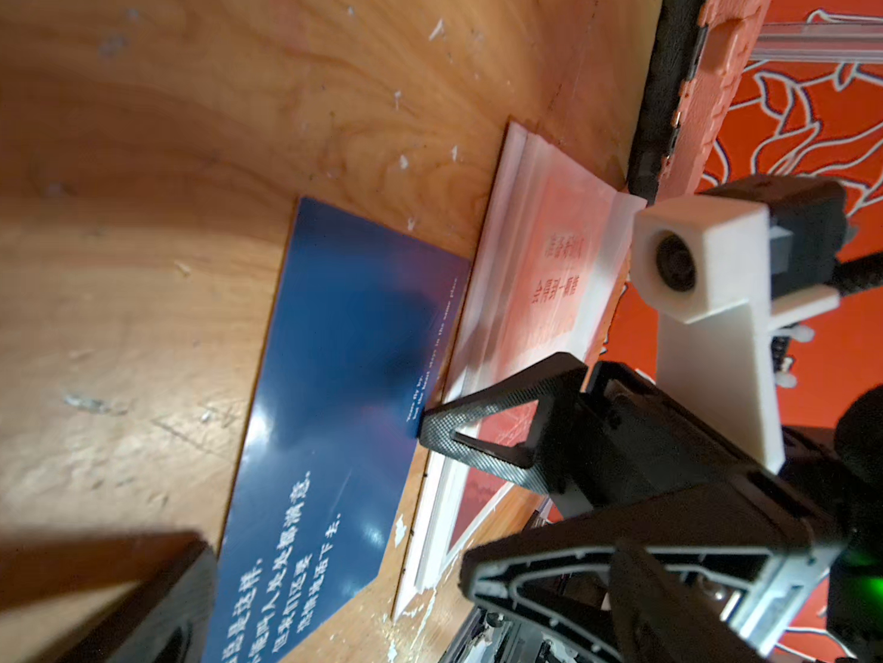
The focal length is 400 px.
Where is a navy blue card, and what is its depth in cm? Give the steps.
Position in the image: (373, 288)
Edges: (277, 661), (386, 228)
Size in pixels = √((386 - 277)² + (661 - 228)²) = 447 px
Actual size ≈ 14.0 cm
Distance = focal length · actual size / size in pixels = 400 · 14.0 / 447 = 12.5 cm
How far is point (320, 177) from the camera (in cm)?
8.7
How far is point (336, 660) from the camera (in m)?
0.180
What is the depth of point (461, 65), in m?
0.116
